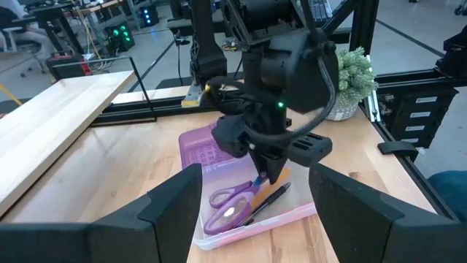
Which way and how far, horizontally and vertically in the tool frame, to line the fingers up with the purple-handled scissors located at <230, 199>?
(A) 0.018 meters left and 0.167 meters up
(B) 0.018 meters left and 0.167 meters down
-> B
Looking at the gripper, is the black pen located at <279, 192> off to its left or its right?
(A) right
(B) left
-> A
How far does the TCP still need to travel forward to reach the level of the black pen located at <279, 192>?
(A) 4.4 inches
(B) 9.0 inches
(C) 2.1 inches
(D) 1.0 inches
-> B
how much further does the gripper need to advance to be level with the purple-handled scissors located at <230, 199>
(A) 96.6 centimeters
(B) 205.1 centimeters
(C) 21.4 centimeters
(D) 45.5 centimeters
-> C
